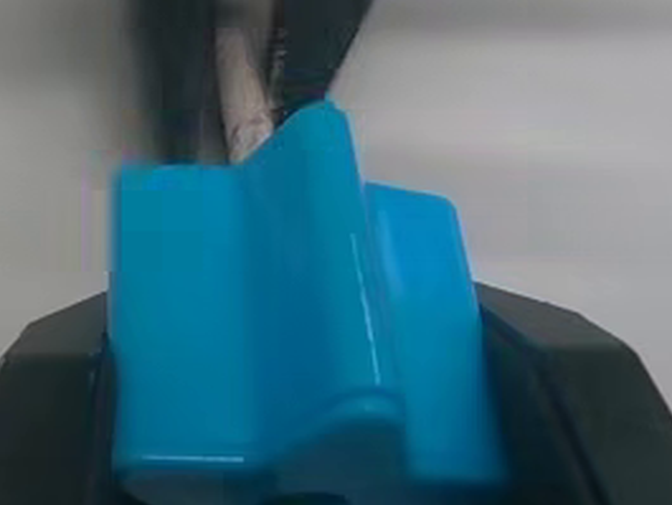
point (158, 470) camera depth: 7.1 cm
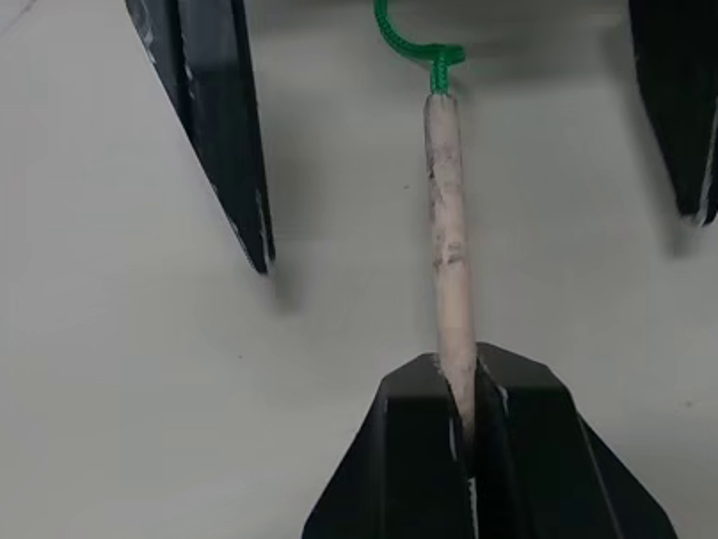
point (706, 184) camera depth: 10.9 cm
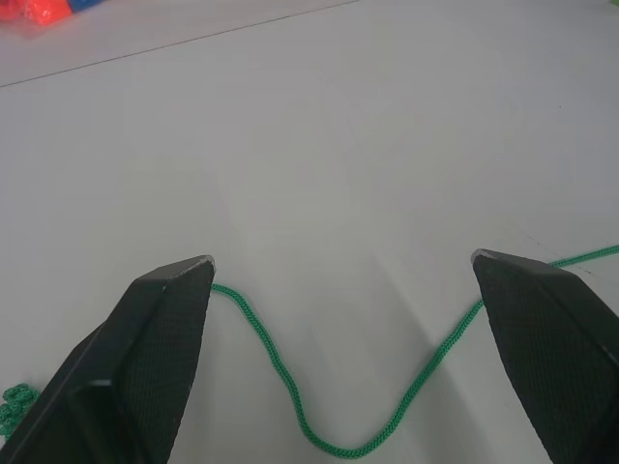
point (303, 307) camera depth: 15.4 cm
